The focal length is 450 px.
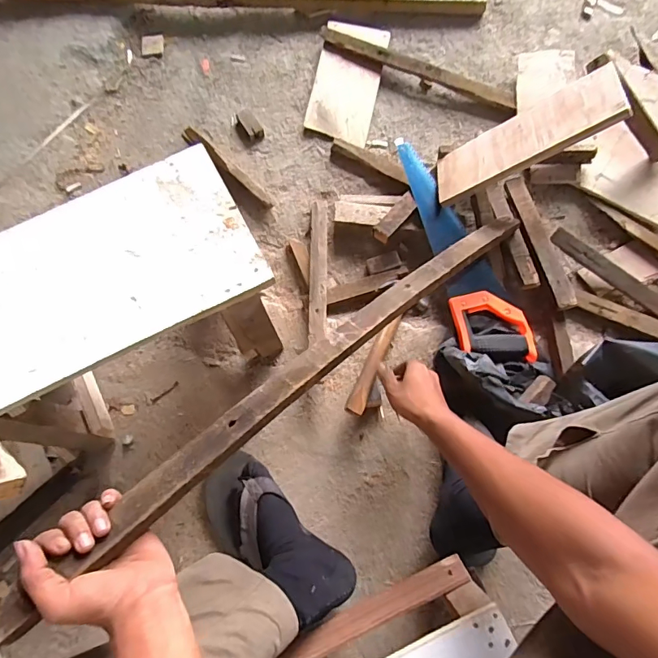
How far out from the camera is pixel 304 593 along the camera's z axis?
22.19 inches

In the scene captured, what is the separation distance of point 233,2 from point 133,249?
2.418ft

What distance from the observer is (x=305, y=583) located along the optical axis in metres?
0.569

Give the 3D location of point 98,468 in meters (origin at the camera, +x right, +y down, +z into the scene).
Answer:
(-0.373, 0.226, 0.734)

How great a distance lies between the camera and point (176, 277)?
0.541 m

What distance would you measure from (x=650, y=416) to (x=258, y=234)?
2.162 feet

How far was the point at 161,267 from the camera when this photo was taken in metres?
0.544

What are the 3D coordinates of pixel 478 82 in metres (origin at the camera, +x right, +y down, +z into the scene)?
(0.296, -0.489, 0.900)

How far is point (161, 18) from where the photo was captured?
99.1 centimetres

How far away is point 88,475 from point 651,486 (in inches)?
29.55

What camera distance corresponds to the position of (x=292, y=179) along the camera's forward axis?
88.1 cm

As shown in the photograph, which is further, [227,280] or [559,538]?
[227,280]

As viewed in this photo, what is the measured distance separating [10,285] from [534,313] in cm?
76.1

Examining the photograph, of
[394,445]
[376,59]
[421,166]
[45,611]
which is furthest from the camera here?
[376,59]

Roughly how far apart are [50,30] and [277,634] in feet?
3.908

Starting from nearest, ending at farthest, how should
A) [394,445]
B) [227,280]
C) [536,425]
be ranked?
[227,280] < [536,425] < [394,445]

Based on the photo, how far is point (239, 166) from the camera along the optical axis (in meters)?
0.879

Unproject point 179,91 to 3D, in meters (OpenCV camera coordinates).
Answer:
(-0.313, -0.497, 0.948)

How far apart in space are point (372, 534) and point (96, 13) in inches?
46.37

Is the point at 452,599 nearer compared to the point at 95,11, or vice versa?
the point at 452,599

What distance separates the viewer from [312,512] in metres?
0.707

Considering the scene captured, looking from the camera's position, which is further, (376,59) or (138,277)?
(376,59)

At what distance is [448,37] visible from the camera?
0.965m
